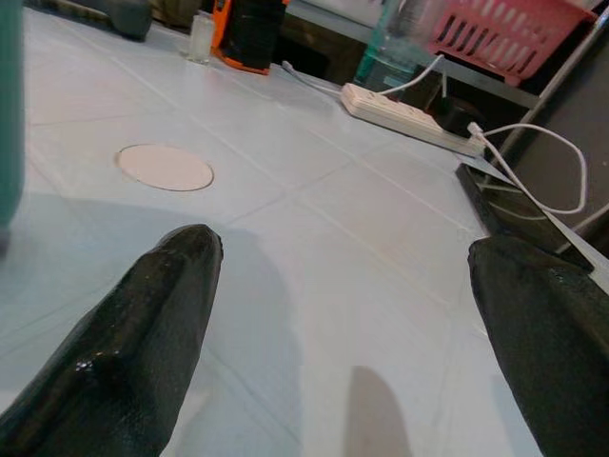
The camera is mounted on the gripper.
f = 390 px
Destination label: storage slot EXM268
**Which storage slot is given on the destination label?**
Slot EXM268

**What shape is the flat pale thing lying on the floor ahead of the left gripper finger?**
It is round, like a disc.

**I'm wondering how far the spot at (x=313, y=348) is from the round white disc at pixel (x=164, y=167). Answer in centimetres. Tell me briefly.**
Around 12.8 cm, point to point.

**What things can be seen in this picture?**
There is a white power strip with cables, a flat dark device, a pink basket, a clear bottle, a small clear container, an orange and black object, a pale disc and part of a teal object.

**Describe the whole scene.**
Two dark gripper fingers reach in over a pale tiled floor, with a flat disc lying ahead of them. Toward the back and right are a power strip with white cables, a flat dark device, a clear bottle and a pink basket. An orange and black object stands near the back, and part of a teal object shows at the left edge.

